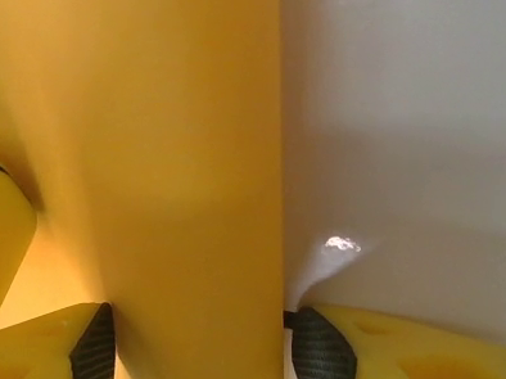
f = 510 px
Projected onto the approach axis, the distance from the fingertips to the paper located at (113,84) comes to 0.6 cm.
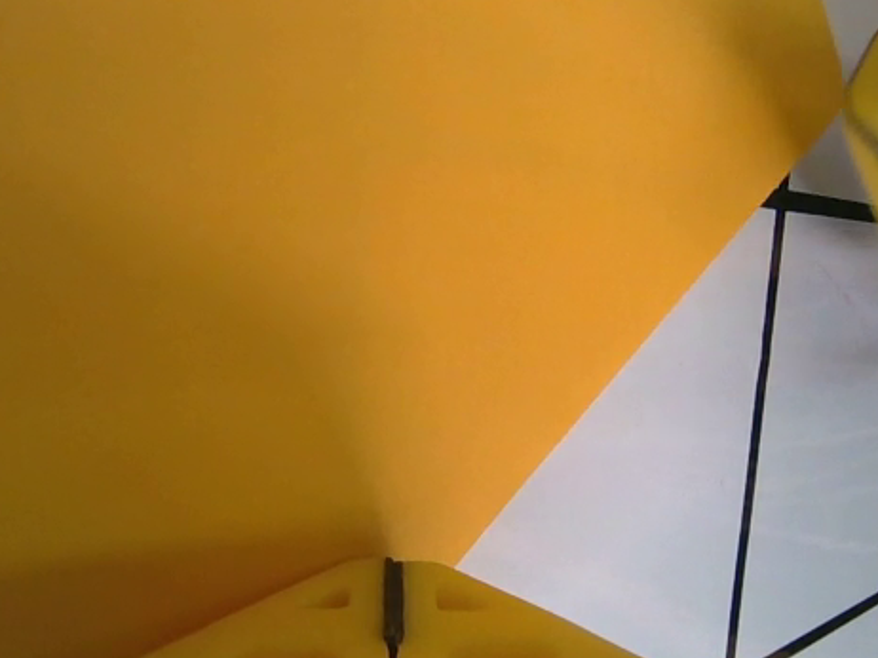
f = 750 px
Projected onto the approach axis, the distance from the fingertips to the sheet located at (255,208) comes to 0.6 cm.
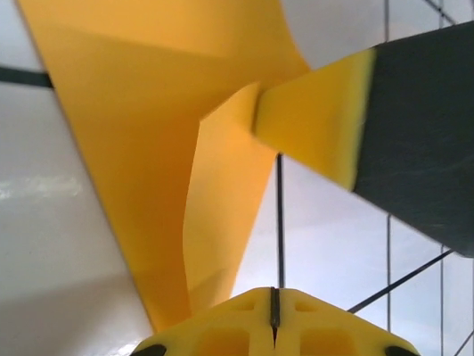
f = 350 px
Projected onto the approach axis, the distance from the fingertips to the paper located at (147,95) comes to 3.3 cm.
